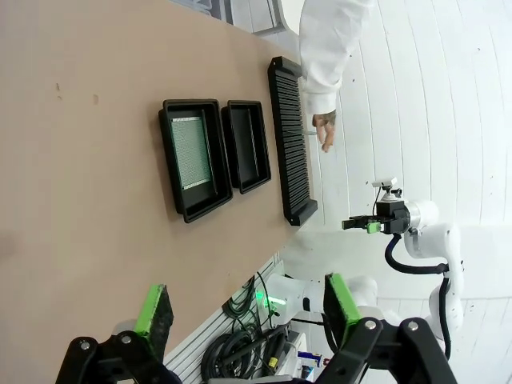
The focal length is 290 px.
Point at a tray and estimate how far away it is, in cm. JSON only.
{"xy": [242, 116], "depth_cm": 62.3}
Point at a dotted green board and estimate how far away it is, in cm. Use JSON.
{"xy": [187, 130], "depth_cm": 47.5}
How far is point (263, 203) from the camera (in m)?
0.717
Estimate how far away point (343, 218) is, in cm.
196.8
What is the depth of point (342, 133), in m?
1.872
